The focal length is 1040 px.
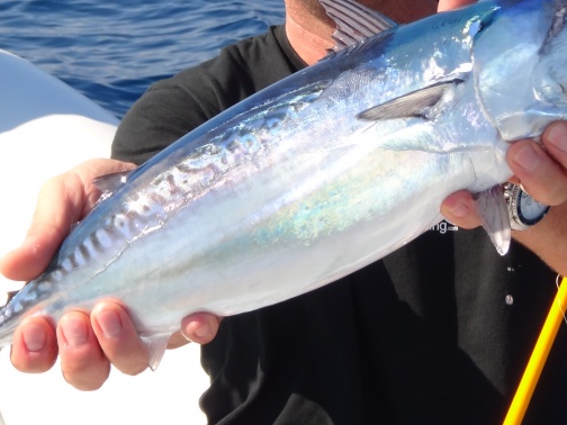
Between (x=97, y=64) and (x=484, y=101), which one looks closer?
(x=484, y=101)

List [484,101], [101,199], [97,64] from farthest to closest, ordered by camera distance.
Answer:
[97,64] > [101,199] > [484,101]

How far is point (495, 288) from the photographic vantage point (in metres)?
2.73

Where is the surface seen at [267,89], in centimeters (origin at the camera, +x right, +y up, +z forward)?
(-4, 27, 225)

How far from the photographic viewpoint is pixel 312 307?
278 cm

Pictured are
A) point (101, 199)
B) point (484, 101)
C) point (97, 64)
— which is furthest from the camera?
point (97, 64)

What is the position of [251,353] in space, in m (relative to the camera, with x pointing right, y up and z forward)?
(-0.09, -0.39, 2.86)

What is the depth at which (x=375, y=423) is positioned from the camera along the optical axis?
275 cm

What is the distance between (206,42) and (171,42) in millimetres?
339

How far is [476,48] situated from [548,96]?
170 millimetres

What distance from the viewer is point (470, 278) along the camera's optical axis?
2.76 m

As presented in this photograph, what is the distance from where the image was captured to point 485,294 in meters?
2.73

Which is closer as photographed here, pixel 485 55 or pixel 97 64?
pixel 485 55

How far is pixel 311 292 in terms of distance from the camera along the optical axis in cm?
278

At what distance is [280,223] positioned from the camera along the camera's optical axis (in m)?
2.16

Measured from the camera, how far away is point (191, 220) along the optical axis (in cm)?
224

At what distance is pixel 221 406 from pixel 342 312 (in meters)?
0.47

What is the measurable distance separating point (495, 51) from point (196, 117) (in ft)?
3.95

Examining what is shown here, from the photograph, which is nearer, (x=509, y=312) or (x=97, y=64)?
(x=509, y=312)

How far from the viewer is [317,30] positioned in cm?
312

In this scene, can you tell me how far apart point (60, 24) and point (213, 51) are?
187 centimetres

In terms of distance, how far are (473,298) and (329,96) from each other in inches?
34.7

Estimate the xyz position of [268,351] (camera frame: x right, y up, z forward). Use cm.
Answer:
(-4, -37, 280)
